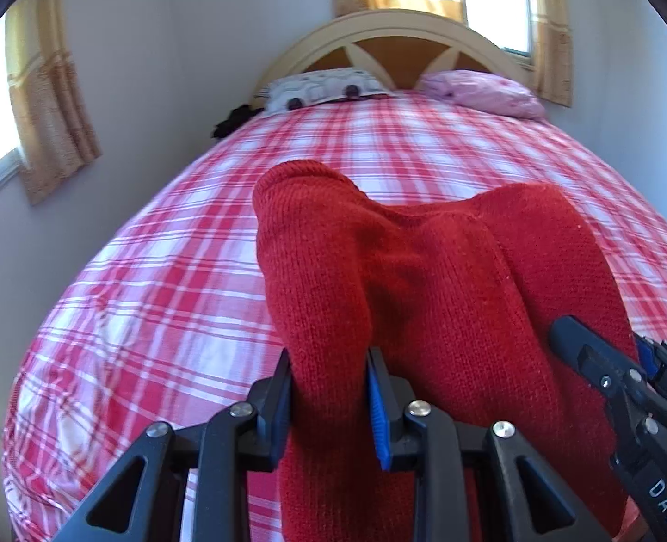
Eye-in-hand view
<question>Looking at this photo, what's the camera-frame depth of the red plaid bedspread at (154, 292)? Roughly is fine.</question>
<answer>31 cm.</answer>
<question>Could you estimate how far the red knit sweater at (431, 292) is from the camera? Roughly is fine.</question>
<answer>12 cm.</answer>
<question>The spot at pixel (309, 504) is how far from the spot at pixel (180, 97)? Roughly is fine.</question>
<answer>209 cm.</answer>
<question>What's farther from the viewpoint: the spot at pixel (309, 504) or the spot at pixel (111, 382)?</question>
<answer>The spot at pixel (111, 382).</answer>
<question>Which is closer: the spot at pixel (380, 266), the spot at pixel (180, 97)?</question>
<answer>The spot at pixel (380, 266).</answer>
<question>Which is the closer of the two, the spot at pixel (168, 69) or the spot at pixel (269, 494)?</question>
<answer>The spot at pixel (269, 494).</answer>
